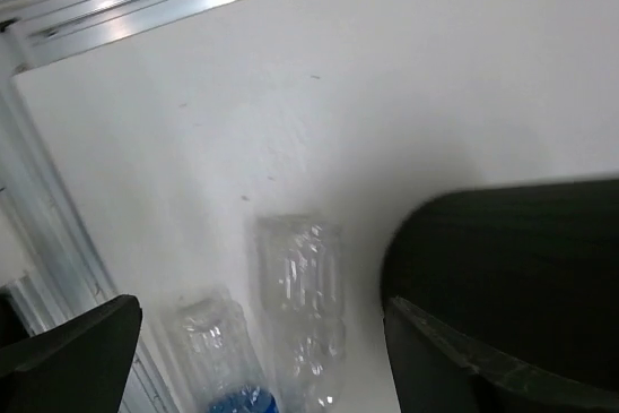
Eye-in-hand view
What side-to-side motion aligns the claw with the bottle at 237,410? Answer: 2.8cm left
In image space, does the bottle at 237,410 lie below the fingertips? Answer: yes
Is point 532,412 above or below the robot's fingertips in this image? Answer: below
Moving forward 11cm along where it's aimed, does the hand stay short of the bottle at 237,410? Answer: no
